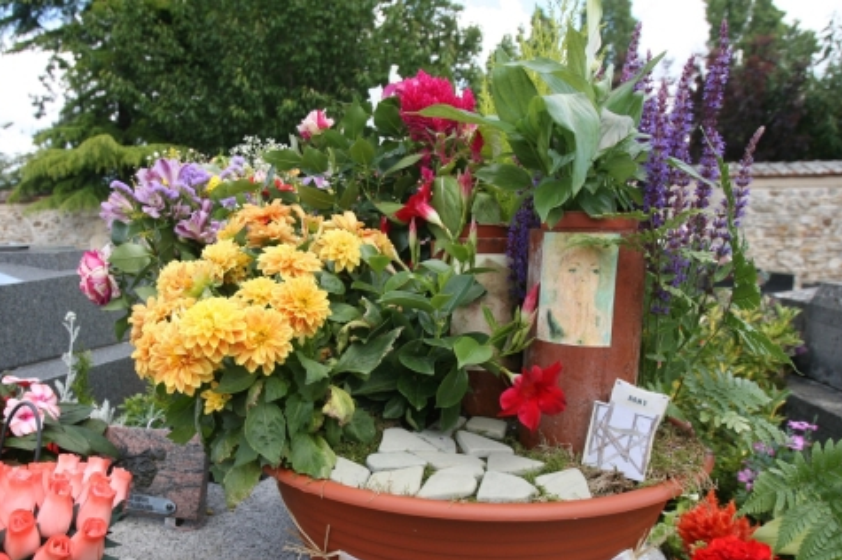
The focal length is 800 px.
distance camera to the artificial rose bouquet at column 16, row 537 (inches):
31
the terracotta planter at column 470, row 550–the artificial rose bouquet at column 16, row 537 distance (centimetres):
45
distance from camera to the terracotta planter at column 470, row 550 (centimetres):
81
